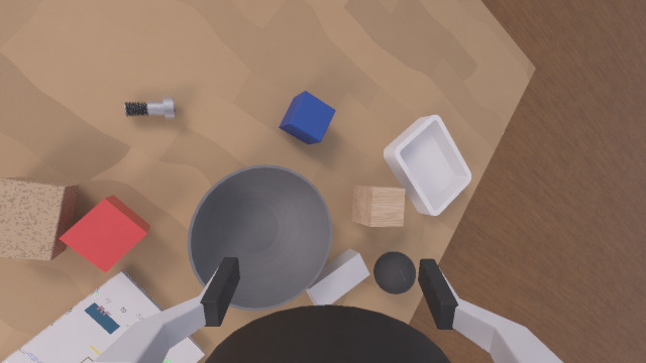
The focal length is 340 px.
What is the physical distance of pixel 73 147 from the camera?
0.333 m

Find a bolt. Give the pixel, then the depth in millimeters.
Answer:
(152,108), 342 millimeters

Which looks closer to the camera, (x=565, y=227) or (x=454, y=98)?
(x=454, y=98)

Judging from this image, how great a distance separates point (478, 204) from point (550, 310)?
2.447 ft

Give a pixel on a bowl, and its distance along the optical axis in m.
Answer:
(261,234), 0.409 m

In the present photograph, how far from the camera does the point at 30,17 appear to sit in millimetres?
316

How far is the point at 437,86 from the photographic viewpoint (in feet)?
1.690

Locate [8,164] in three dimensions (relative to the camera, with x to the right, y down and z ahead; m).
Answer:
(-0.292, -0.015, 0.313)

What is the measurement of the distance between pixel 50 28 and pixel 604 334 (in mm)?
2596

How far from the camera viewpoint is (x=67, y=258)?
0.334 m

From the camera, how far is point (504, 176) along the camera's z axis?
1.510 m

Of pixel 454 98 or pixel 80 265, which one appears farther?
pixel 454 98

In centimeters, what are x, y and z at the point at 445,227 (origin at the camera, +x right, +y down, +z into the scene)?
(19.3, 7.2, 53.2)

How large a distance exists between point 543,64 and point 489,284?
1.063 metres

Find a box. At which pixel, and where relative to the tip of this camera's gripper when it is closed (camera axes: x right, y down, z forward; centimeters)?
(34,217), offset (-24.6, -1.1, 12.7)

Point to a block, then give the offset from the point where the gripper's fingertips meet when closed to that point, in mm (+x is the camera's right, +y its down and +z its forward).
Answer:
[338, 278], offset (17, 83, 270)

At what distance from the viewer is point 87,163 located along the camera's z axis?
0.338 m

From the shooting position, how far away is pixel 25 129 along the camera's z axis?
0.318 meters

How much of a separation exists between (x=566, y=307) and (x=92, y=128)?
2.149 metres

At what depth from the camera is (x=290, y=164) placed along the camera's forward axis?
1.392 ft

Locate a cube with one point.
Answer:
(106,233)

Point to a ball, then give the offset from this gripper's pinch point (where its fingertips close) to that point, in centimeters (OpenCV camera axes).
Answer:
[395, 272], offset (9.0, 7.6, 27.5)
